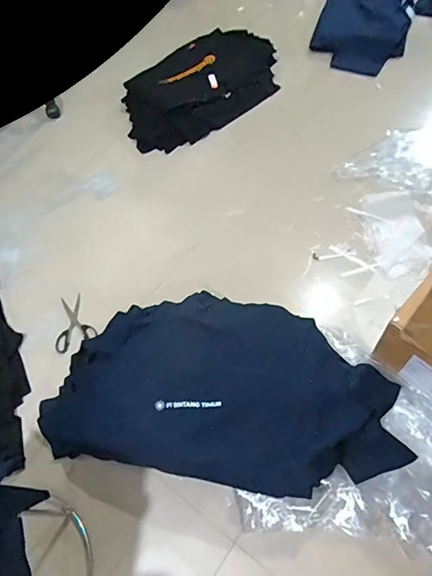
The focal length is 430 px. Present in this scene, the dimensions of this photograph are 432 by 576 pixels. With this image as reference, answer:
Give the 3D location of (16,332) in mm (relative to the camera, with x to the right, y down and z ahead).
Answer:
(-590, 132, 1278)

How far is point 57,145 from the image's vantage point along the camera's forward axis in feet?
5.517

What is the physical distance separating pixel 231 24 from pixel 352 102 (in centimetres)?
79.5

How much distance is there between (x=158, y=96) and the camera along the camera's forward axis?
1719 millimetres

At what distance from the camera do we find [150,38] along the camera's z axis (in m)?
2.177

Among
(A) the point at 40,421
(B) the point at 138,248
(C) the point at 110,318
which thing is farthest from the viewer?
(B) the point at 138,248

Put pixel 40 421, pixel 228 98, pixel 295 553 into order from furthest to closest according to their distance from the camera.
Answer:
1. pixel 228 98
2. pixel 40 421
3. pixel 295 553

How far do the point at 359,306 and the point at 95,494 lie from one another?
84.3 centimetres

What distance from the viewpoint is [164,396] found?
3.159 feet

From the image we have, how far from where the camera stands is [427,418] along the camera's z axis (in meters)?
1.011

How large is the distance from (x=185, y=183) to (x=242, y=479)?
3.645 ft

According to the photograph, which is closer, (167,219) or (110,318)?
(110,318)

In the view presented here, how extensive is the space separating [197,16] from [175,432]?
2110 millimetres

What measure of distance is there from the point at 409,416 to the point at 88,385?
780mm

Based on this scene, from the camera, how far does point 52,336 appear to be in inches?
50.16

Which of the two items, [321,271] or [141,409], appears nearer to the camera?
[141,409]

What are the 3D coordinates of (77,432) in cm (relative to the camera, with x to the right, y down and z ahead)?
(-34.7, 36.0, 108.1)

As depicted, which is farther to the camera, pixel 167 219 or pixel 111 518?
pixel 167 219

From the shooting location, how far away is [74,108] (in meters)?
1.843

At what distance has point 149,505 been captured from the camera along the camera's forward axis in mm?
1031

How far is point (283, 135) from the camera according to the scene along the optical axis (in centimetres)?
184.9

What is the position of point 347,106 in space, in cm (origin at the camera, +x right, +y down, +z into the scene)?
(58.5, -80.6, 192.3)

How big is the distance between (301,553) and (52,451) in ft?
2.127
